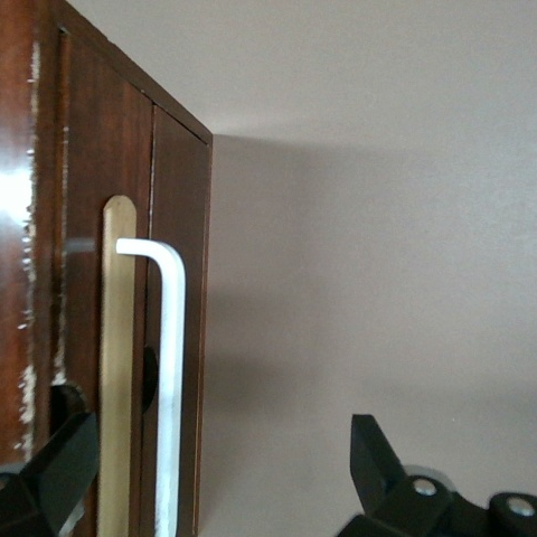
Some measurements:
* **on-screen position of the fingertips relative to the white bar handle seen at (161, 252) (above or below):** below
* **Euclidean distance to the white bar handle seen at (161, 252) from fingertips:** 8.8 centimeters
